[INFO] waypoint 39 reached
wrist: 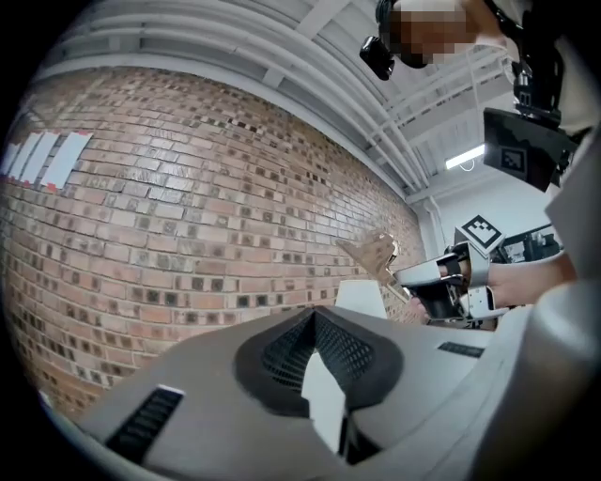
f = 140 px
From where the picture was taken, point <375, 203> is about 1.306 metres away.
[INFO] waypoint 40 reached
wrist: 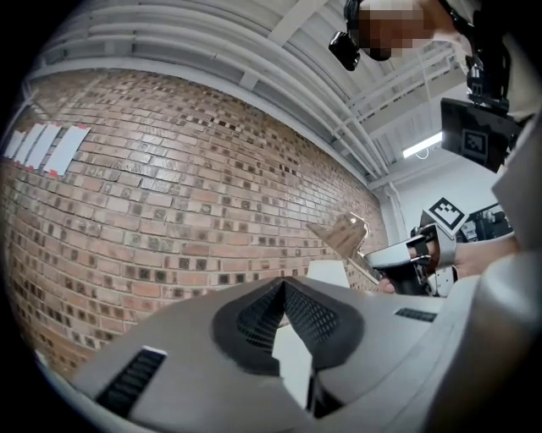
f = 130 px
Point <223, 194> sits 0.588 metres from the camera.
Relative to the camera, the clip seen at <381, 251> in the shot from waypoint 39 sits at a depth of 0.201 metres.
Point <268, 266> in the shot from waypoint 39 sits 0.569 metres from the camera.
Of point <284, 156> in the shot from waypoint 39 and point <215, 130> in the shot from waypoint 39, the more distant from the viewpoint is point <284, 156> in the shot from waypoint 39.
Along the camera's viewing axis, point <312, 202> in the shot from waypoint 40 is 0.964 metres out.
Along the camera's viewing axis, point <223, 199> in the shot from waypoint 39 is 0.518 metres out.
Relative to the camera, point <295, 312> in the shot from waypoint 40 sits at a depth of 0.085 metres.
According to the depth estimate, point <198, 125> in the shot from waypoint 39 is 0.483 metres from the camera.
